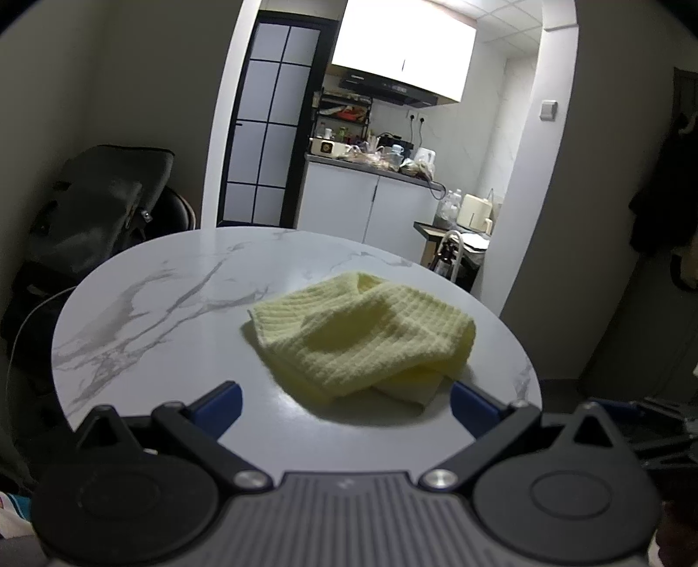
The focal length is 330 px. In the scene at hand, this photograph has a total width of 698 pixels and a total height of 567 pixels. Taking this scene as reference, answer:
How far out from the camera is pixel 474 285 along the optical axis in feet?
4.64

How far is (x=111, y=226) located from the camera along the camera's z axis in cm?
58.5

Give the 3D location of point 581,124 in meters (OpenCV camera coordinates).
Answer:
(0.918, -0.713, 0.845)

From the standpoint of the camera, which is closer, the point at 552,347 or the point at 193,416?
the point at 193,416

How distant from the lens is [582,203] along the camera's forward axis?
101.6cm

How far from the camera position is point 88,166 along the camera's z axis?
0.58m

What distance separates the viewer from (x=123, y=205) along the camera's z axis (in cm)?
60.1

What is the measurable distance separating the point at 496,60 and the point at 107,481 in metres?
3.37

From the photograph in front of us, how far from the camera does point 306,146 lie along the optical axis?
2293mm

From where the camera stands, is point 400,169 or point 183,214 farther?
point 400,169

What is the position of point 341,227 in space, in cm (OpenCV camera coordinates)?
(-2.7, -56.3, 219.9)

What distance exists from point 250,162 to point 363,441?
102.47 inches

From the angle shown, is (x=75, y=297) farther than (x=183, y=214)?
No

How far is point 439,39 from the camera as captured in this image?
1643mm

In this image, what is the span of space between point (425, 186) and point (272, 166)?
1.23 m

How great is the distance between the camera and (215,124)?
766 millimetres

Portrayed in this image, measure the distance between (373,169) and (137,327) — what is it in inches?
79.26

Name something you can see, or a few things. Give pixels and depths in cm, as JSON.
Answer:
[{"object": "pale yellow waffle-weave towel", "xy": [361, 336], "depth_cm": 26.5}, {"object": "kitchen counter", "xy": [371, 174], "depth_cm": 203.2}, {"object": "dark bag", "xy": [100, 209], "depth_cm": 57.2}, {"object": "round white marble table", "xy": [152, 314], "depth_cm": 27.8}]
